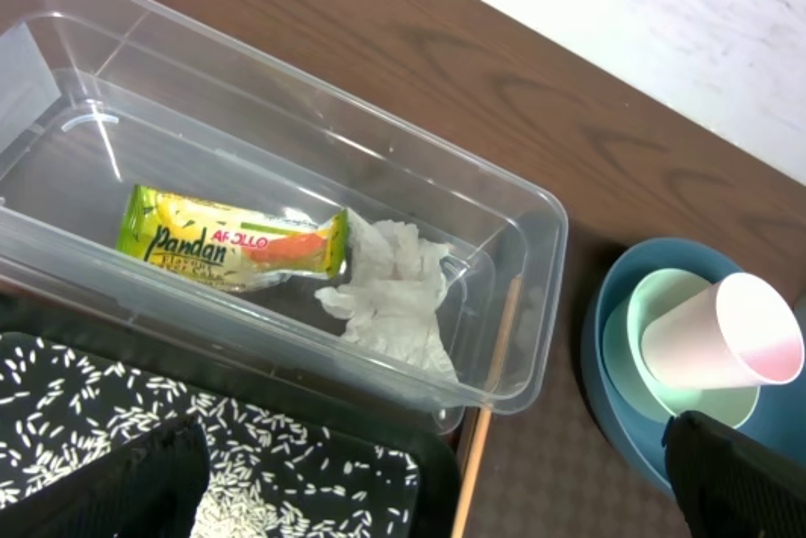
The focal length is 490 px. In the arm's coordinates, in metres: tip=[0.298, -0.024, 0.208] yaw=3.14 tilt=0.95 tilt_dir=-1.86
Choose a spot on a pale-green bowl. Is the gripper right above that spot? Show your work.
Pale-green bowl: pixel (655, 311)
Spot straight below the gripper: (291, 475)
Gap right in the picture ≈ 0.244 m
Gap up in the picture ≈ 0.115 m
Picture right, in the arm's axes = (cos(yaw), sin(yaw)) = (cos(3.14), sin(3.14)) = (-1.000, 0.002)
Picture up, in the arm's axes = (-sin(yaw), cos(yaw)) = (-0.002, -1.000)
Move = gap right × picture right + gap up × picture up = 0.244 × (-1.000, 0.002) + 0.115 × (-0.002, -1.000) = (-0.244, -0.115) m
Goal = tip + move = (0.298, -0.024) + (-0.244, -0.115) = (0.054, -0.139) m
Length of the move = √((-0.244)² + (-0.115)²) = 0.270 m
Lined up (within 0.02 m)? 0.270 ≥ 0.02, so no
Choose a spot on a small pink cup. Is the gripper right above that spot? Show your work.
Small pink cup: pixel (726, 334)
Spot straight below the gripper: (291, 475)
Gap right in the picture ≈ 0.274 m
Gap up in the picture ≈ 0.092 m
Picture right, in the arm's axes = (cos(yaw), sin(yaw)) = (cos(3.14), sin(3.14)) = (-1.000, 0.002)
Picture up, in the arm's axes = (-sin(yaw), cos(yaw)) = (-0.002, -1.000)
Move = gap right × picture right + gap up × picture up = 0.274 × (-1.000, 0.002) + 0.092 × (-0.002, -1.000) = (-0.274, -0.091) m
Goal = tip + move = (0.298, -0.024) + (-0.274, -0.091) = (0.024, -0.115) m
Length of the move = √((-0.274)² + (-0.091)²) = 0.289 m
Lined up (within 0.02 m)? 0.289 ≥ 0.02, so no
